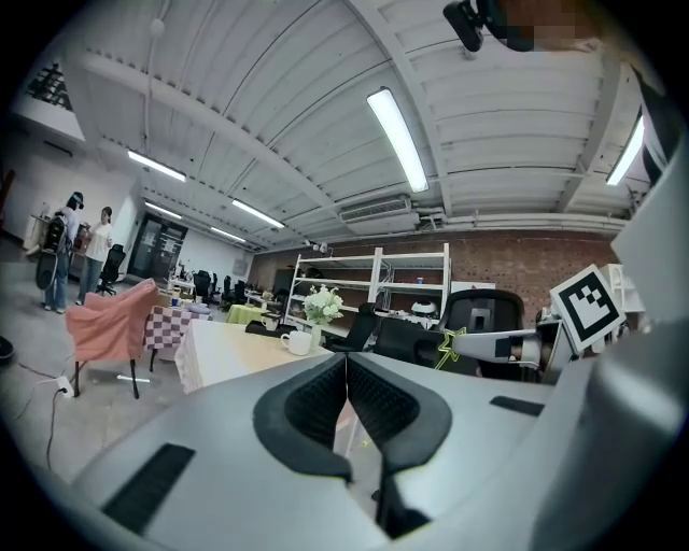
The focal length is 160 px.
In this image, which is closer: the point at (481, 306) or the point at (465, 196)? The point at (481, 306).
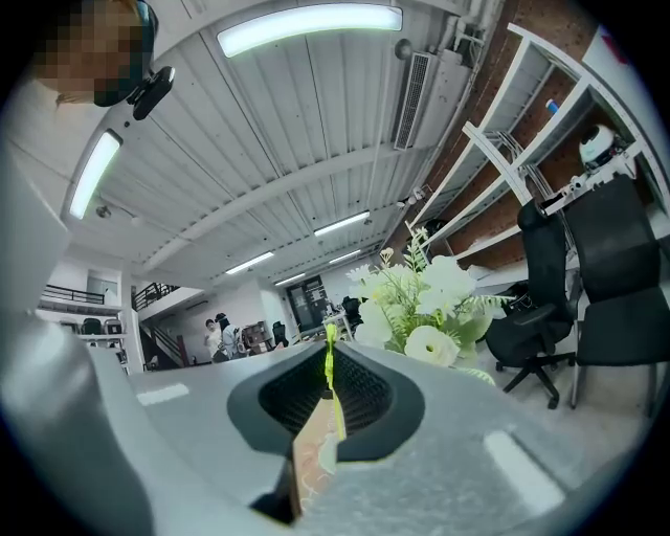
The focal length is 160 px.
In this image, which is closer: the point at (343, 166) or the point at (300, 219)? The point at (343, 166).
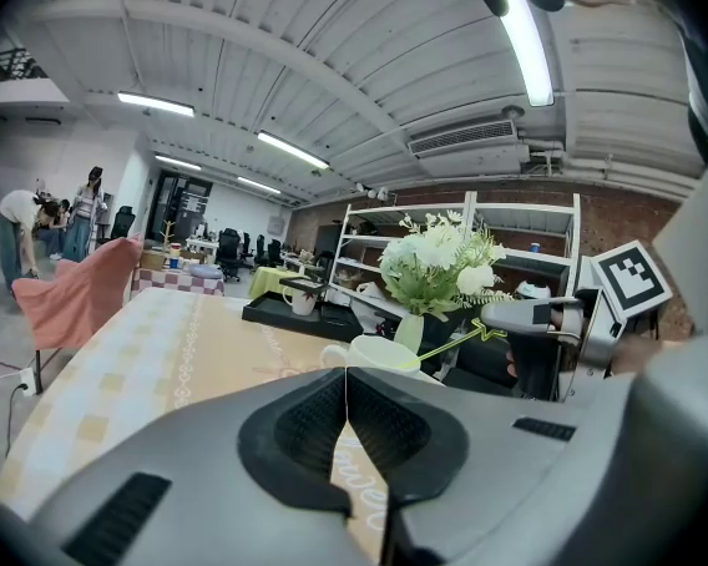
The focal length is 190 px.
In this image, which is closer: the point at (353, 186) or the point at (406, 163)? The point at (406, 163).
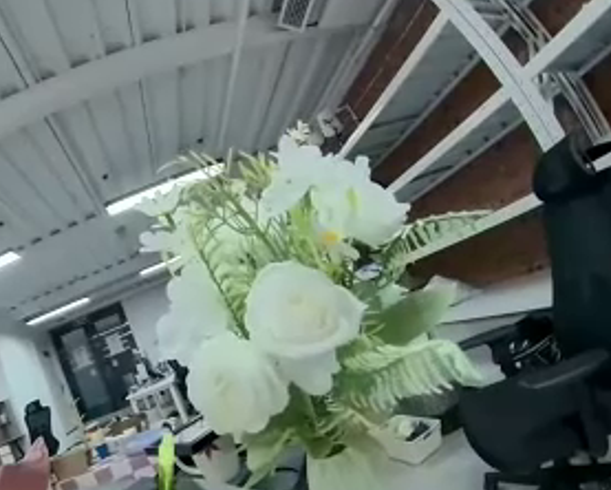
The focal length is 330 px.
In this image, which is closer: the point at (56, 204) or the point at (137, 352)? The point at (56, 204).
